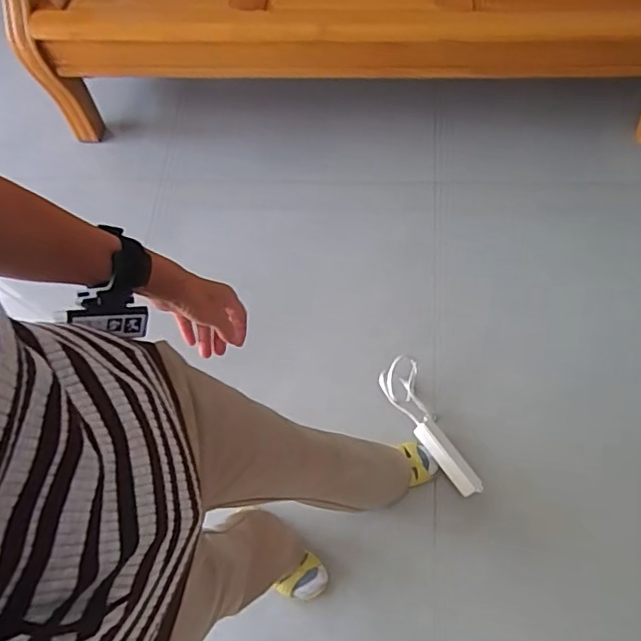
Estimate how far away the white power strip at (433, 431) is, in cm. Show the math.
Edge pixels: (391, 361), (465, 497)
True size ≈ 32.6 cm
Apparent size = √((465 − 391)² + (497 − 361)²) = 155 px
Focal length ≈ 570 px
Depth = focal length × true size ÷ apparent size = 570 × 32.6 ÷ 155 = 119.9 cm
